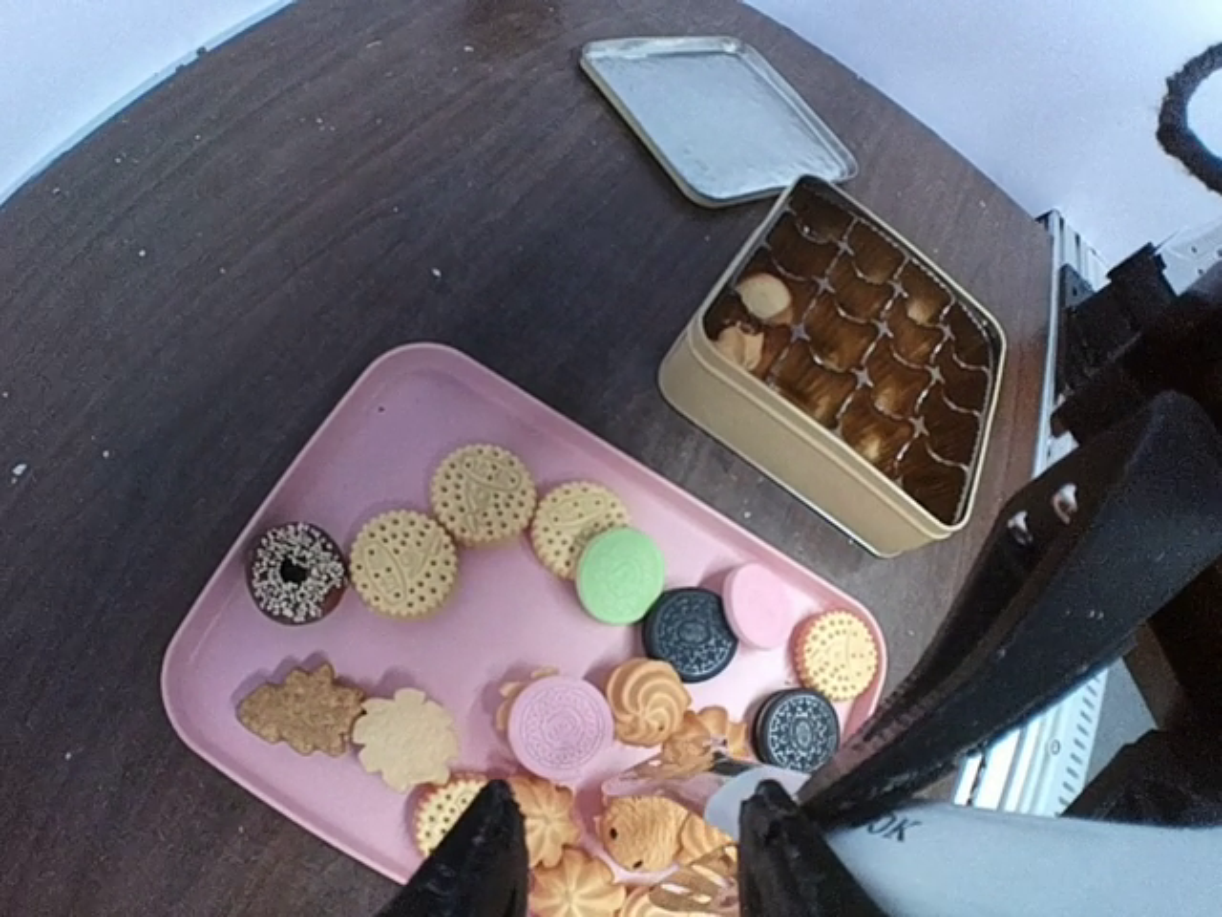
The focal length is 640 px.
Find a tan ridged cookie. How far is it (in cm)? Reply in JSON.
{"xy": [401, 558], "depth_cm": 26.4}
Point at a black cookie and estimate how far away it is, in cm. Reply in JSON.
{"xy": [690, 635], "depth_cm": 28.8}
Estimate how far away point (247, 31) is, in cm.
35.4
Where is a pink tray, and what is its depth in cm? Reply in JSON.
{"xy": [426, 400], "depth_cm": 30.1}
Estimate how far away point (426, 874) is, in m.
0.07
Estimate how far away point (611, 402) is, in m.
0.34
